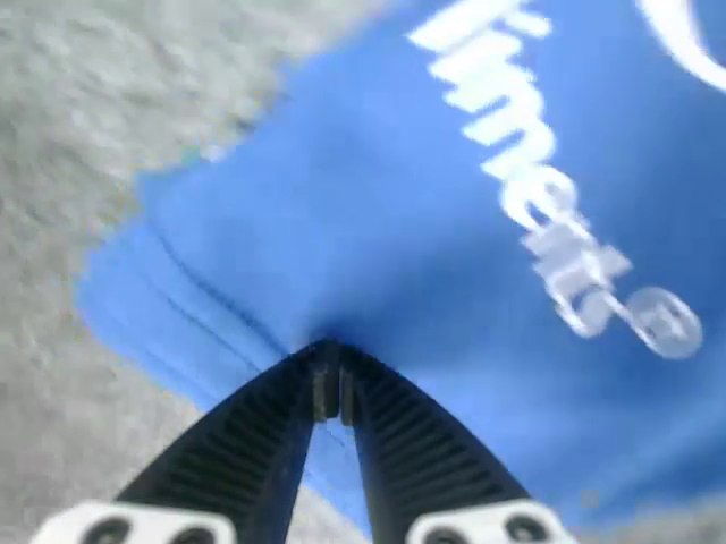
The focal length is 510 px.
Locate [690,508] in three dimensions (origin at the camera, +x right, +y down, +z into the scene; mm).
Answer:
(116, 84, 179)

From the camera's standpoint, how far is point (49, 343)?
16.4cm

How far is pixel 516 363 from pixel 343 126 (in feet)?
0.27

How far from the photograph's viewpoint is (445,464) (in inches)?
3.50

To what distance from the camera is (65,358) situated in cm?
16.7

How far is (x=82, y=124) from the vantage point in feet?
0.42

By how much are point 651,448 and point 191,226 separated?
15.6 centimetres

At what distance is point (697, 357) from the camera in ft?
0.49

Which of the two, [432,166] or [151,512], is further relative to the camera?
[432,166]

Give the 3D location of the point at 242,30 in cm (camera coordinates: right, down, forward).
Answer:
(-2.6, -5.3, 11.5)

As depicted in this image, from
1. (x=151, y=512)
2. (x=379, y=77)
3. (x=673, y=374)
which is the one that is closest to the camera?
(x=151, y=512)

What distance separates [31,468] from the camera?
0.638ft

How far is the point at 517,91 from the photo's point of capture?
118 mm

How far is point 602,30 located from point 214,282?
4.53 inches

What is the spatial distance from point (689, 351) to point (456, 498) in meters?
0.10

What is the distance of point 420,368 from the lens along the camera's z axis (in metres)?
0.15

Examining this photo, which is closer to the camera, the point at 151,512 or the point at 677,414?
the point at 151,512

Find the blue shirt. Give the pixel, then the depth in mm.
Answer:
(398, 226), 136 mm
